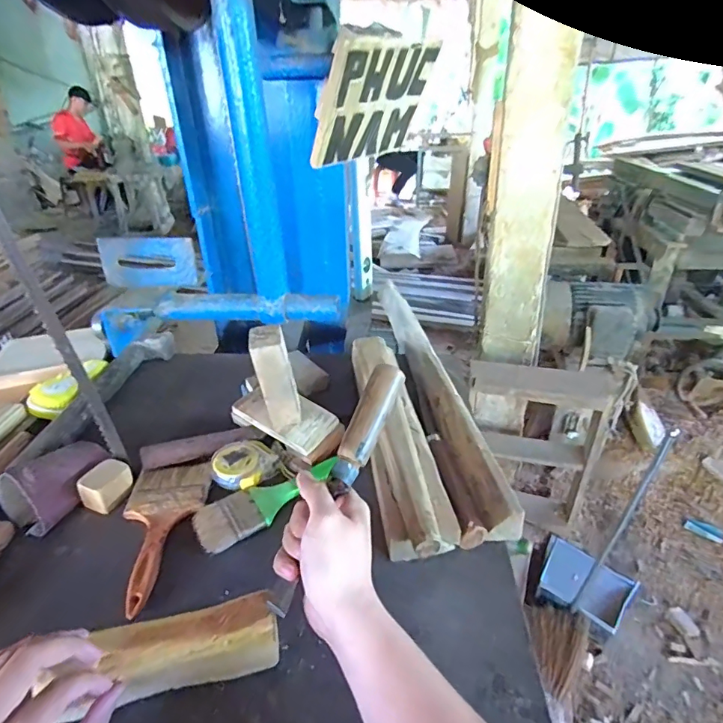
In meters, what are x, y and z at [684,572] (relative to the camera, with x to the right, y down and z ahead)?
(0.931, 0.609, 1.328)

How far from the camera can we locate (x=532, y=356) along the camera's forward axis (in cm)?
130.1

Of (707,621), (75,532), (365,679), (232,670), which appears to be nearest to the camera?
(365,679)

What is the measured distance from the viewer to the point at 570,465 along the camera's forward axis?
1289mm

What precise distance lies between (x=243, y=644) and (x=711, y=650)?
1.324m

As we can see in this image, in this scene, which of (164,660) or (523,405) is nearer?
(164,660)

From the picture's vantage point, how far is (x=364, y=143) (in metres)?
0.612

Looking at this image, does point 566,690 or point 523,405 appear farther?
point 523,405

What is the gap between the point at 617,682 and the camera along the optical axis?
1.059 metres

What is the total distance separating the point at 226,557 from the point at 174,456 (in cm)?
16.8

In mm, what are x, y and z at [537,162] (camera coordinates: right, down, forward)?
(407, -461, 1069)

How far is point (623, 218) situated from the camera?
1751 mm

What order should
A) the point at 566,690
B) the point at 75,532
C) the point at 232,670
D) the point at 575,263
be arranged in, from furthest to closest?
the point at 575,263 → the point at 566,690 → the point at 75,532 → the point at 232,670

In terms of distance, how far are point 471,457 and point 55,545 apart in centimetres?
47.6

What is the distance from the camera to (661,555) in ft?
4.506

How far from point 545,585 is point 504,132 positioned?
1.136 metres

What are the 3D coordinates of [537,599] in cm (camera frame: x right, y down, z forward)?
(45.3, 61.4, 119.1)

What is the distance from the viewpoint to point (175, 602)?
0.442 meters

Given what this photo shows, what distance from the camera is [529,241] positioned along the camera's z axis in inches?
45.71

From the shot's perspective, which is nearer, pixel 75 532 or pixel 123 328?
pixel 123 328

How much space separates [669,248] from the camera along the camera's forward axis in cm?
147.8

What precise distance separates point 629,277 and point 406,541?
1549 millimetres

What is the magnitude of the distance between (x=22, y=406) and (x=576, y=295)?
1.410 meters
